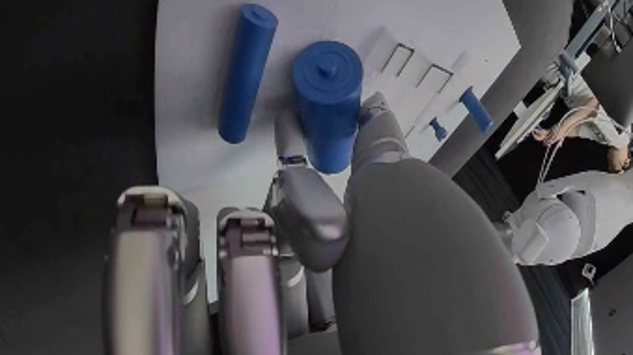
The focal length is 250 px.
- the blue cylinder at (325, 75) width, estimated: 2.8cm.
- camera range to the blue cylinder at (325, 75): 10.7cm.
